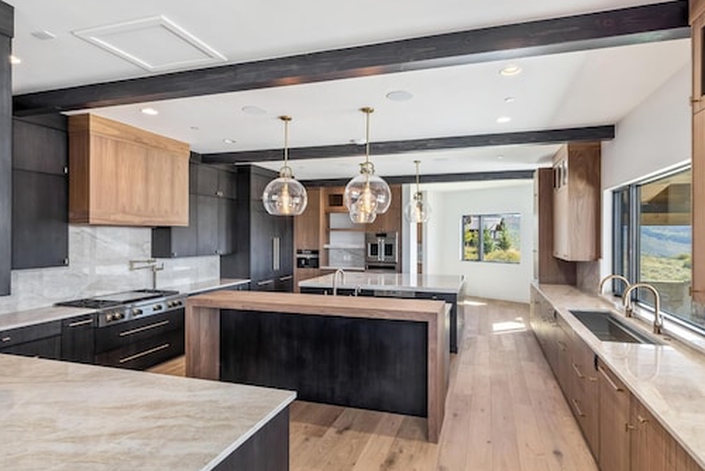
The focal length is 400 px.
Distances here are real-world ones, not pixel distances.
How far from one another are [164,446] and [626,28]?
2.66 m

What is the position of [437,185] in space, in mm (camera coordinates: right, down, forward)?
(1840, -1069, 8583)

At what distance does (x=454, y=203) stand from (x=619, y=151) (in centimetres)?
598

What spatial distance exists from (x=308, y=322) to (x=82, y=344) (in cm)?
217

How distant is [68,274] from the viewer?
14.6 ft

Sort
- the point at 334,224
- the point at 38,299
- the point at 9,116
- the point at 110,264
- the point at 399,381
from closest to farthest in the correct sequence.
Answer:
1. the point at 9,116
2. the point at 399,381
3. the point at 38,299
4. the point at 110,264
5. the point at 334,224

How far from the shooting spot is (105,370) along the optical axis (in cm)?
196

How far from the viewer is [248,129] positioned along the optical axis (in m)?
4.52

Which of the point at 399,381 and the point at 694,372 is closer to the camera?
the point at 694,372

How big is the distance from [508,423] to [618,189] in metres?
2.82

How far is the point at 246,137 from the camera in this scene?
16.2 ft

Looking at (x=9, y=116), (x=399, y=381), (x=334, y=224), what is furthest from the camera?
(x=334, y=224)

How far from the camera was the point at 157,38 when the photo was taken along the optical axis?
2.37 m

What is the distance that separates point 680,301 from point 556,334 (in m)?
1.17

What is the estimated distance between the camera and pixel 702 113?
67.8 inches

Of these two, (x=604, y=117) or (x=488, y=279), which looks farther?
(x=488, y=279)

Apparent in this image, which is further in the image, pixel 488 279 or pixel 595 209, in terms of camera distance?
pixel 488 279

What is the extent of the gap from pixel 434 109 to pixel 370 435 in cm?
282

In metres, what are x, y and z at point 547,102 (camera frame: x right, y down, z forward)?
(1.69, -1.15, 3.42)

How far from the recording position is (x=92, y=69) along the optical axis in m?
2.86

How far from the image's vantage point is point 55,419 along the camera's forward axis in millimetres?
1439

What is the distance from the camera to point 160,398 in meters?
1.62

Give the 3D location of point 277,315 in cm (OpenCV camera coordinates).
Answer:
(-69, 74, 377)
